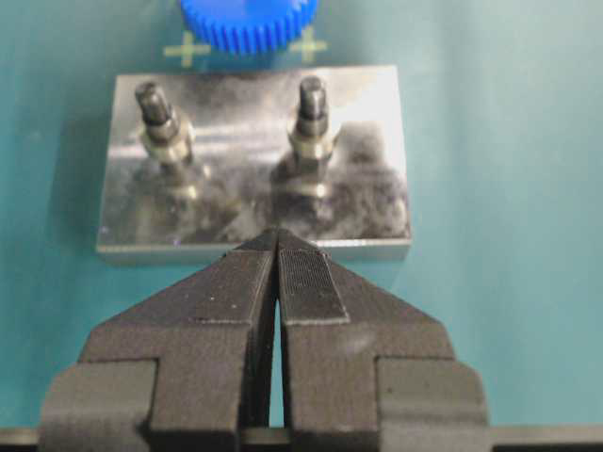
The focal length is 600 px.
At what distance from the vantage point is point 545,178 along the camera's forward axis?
308 mm

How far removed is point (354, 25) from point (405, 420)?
1.026ft

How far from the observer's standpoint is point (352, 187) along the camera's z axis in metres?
0.287

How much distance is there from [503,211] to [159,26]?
22.5cm

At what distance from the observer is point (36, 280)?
301mm

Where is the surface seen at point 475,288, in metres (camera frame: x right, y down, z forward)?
(0.089, 0.032, 0.288)

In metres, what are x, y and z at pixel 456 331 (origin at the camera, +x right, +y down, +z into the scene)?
(0.078, 0.051, 0.280)

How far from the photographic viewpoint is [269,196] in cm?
28.7

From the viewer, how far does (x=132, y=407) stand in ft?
0.246

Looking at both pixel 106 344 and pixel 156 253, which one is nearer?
pixel 106 344

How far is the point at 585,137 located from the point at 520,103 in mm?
38

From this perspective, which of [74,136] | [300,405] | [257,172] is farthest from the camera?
[74,136]

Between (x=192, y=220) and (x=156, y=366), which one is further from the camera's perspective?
(x=192, y=220)

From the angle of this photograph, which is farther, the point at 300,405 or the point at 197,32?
the point at 197,32

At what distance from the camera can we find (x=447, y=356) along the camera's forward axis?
83mm

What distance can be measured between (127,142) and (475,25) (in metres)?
0.209

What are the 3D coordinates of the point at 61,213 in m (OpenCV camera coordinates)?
(-0.120, -0.005, 0.315)

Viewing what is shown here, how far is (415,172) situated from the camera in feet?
1.028

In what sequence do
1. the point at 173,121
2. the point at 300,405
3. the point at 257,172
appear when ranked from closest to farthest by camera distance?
the point at 300,405 < the point at 173,121 < the point at 257,172

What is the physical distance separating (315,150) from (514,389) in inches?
5.52

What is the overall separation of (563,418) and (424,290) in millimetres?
82

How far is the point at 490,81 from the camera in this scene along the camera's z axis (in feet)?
1.093

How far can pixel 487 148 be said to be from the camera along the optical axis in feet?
1.039
